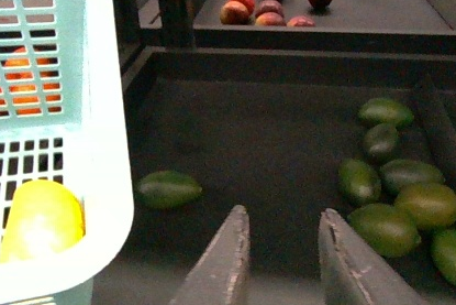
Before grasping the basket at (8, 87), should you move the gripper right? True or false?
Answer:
false
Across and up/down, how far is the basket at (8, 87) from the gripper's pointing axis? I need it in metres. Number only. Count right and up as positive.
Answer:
[-0.231, -0.103]
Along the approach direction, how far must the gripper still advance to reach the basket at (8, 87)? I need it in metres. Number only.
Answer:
0.291
